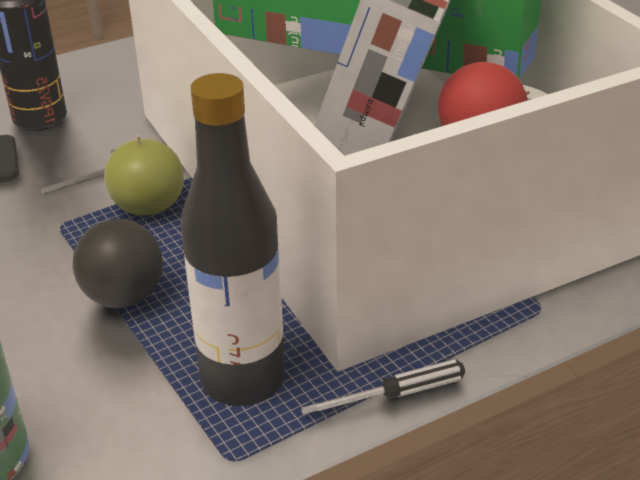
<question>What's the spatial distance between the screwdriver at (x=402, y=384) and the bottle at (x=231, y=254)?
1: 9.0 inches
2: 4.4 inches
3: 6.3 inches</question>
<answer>3</answer>
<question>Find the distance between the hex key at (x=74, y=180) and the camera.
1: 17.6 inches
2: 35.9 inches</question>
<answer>2</answer>
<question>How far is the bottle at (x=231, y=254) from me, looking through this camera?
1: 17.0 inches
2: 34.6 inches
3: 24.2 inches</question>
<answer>3</answer>
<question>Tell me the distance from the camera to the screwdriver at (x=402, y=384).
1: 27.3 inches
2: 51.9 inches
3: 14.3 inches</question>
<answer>1</answer>
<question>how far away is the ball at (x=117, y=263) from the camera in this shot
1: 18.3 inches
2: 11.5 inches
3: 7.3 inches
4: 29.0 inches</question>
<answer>4</answer>
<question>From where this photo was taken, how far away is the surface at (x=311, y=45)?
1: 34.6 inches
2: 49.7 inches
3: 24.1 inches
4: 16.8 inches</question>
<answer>1</answer>
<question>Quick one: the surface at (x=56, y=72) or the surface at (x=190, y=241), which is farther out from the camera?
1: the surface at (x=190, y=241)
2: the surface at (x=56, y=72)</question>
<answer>2</answer>
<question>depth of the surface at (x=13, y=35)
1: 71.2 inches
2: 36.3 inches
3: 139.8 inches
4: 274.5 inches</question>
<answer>2</answer>
